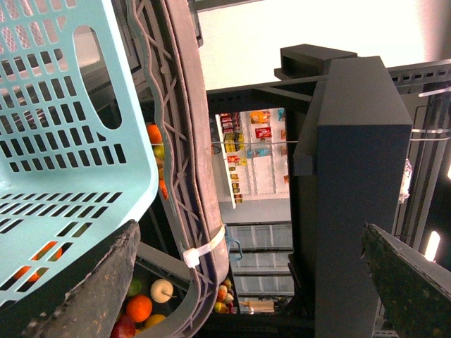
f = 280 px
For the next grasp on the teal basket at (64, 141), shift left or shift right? left
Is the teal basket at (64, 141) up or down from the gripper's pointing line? down
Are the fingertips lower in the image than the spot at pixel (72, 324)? no
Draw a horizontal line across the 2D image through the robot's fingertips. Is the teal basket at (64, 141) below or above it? above
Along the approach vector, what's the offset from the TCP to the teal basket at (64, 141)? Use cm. 22.3
